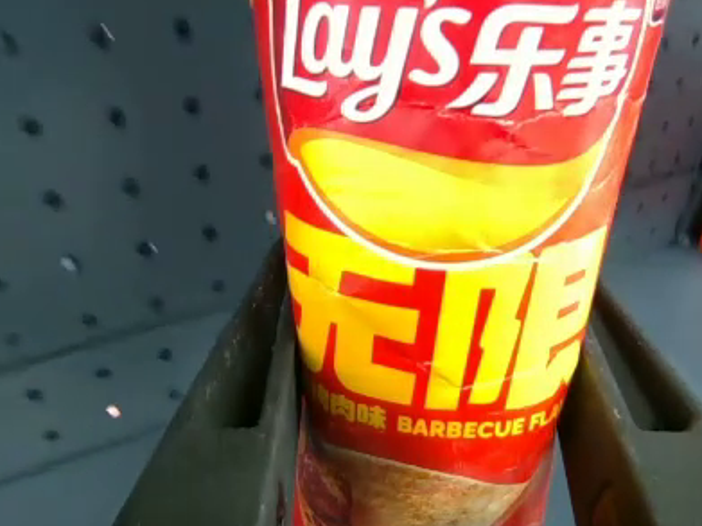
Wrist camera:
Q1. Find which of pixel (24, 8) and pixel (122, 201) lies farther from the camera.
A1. pixel (122, 201)

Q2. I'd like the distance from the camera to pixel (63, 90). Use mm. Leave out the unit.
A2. 181

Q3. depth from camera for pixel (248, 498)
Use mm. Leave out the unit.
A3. 65

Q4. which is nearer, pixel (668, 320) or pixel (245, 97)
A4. pixel (245, 97)

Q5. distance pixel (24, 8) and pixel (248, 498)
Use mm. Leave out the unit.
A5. 161

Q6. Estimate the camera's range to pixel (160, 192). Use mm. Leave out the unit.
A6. 210

